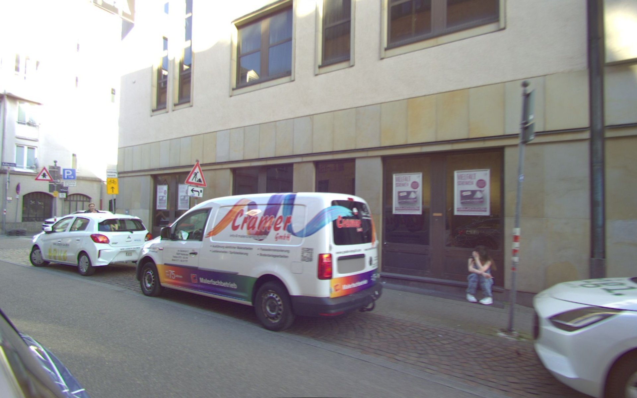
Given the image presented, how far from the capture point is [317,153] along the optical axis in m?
8.27

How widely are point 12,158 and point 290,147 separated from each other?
67.4 ft

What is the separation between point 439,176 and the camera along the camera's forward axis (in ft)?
22.1

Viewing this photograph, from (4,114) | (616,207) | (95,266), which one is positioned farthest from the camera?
(4,114)

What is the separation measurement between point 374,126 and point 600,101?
12.7 ft

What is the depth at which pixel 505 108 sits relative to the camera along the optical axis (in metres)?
6.05

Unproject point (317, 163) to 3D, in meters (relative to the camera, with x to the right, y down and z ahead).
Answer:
(0.11, -0.85, 8.37)

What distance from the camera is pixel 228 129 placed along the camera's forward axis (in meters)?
10.0

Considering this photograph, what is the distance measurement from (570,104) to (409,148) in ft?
8.94

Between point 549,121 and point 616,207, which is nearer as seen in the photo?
point 616,207

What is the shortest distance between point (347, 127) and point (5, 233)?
73.5 ft

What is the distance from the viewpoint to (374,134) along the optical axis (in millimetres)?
7425

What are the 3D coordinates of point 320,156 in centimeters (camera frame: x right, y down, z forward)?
(16, -100, 812)

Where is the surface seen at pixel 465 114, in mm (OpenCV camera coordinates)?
(2941, -1564, 6389)

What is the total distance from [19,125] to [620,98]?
27969mm

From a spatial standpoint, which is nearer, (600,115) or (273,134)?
(600,115)

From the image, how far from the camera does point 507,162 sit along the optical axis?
615cm

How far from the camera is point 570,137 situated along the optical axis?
5508mm

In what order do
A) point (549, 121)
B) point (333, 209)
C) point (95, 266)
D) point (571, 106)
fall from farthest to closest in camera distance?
point (95, 266)
point (549, 121)
point (571, 106)
point (333, 209)

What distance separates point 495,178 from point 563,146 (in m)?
1.12

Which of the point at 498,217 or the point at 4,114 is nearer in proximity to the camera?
the point at 498,217

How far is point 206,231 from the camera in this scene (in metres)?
5.11

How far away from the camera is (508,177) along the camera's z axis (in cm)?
600
